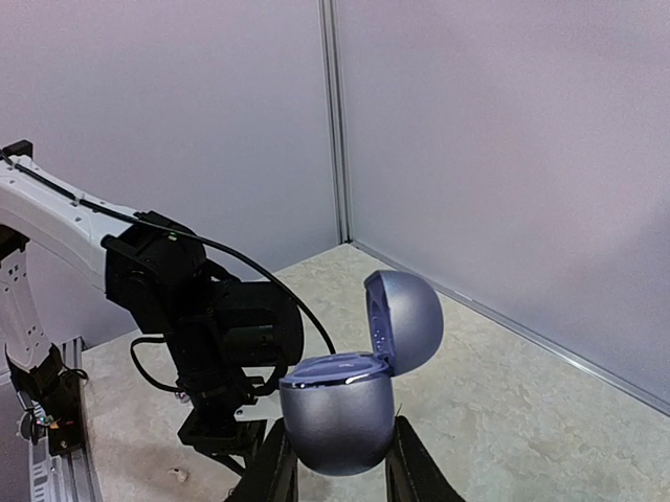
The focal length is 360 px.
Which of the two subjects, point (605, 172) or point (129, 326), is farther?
point (129, 326)

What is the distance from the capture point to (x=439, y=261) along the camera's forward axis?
740 millimetres

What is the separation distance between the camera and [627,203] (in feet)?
1.255

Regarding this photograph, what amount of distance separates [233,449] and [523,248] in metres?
0.532

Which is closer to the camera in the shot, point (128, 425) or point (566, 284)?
point (128, 425)

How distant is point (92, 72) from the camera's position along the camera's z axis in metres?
0.497

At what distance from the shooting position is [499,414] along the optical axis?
436mm

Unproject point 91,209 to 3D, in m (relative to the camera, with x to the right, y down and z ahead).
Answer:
(-0.207, -0.034, 0.252)

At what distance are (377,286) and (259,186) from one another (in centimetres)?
73.7

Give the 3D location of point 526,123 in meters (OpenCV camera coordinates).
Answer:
(0.295, -0.196, 0.480)

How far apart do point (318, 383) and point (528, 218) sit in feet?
1.855

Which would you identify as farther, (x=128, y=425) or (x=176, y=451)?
(x=128, y=425)

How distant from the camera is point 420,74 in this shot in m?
0.609

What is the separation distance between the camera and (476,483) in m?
0.349

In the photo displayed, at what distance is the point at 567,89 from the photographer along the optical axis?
40.1cm

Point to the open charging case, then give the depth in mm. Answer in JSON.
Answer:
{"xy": [340, 403], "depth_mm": 73}

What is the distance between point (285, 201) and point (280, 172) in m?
0.074

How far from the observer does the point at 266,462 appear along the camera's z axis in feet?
0.226
